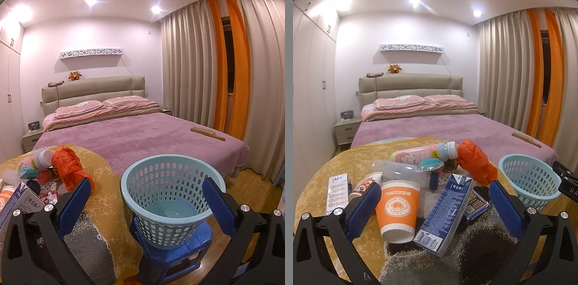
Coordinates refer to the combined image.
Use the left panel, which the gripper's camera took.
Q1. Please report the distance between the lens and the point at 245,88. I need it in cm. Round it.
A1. 121 centimetres.

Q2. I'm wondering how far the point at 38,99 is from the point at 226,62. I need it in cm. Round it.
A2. 301 centimetres.

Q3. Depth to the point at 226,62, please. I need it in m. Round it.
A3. 1.31 metres.

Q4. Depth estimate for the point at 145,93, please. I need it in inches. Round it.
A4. 100 inches.

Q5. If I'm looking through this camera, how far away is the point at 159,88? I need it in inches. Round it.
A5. 109 inches.

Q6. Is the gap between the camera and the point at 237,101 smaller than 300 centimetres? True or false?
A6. True.

